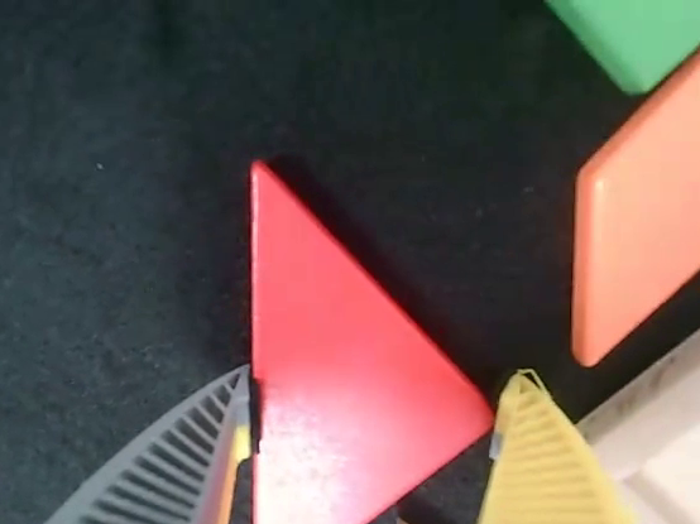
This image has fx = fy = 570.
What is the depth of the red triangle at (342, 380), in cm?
11.5
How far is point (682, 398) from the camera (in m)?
0.10
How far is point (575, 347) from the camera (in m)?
0.11
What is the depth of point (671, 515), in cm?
11.4
